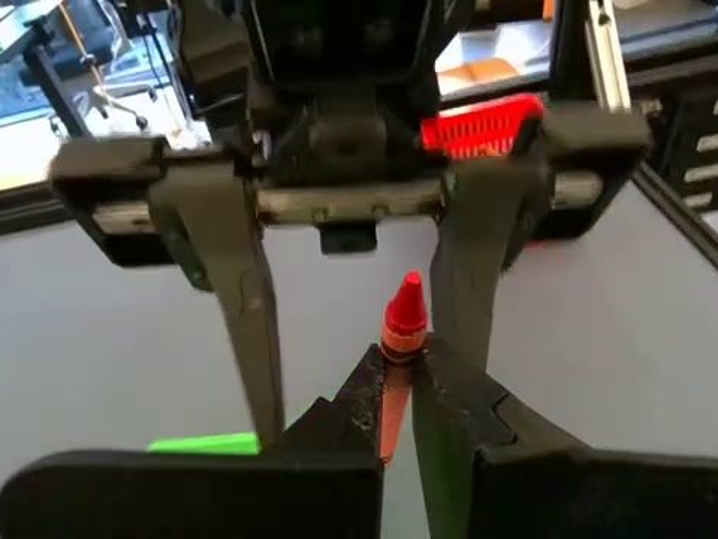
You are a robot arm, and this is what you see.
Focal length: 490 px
1. Determine the distance from point [126, 141] to point [171, 205]. Give it in inches.
0.9 in.
2. Estimate the real-world distance between point [323, 283] and point [563, 264]. Give it in inches.
7.4 in.
3. What's the depth to point [323, 283]? Give it in inches.
15.8 in.
4. Between point [415, 116] and point [467, 409], how far is it? Give it in inches.
4.5 in.
